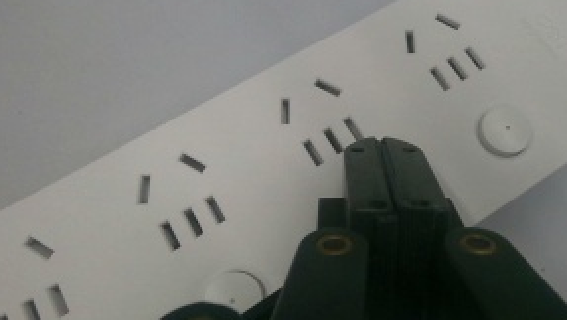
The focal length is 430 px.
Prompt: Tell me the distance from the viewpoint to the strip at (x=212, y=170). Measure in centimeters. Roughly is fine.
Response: 12 cm.

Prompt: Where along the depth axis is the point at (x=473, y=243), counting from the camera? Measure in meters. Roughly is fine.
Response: 0.07 m.

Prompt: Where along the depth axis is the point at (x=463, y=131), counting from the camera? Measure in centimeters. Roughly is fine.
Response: 11 cm.

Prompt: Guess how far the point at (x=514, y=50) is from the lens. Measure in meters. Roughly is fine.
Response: 0.12 m.

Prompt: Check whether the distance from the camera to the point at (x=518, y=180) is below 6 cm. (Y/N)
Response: N.

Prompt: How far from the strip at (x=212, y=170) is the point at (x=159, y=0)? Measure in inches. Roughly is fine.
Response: 3 in.

